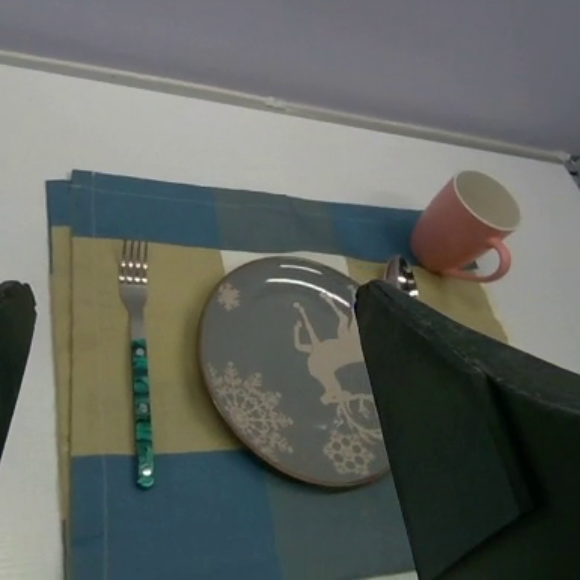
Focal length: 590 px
### Determine the physical width of the pink cup @ (466,222). [centimeters] Leave out the unit.
8.9

### Is the fork @ (134,249) farther from the camera than the cloth @ (219,515), or is it the other way around?
fork

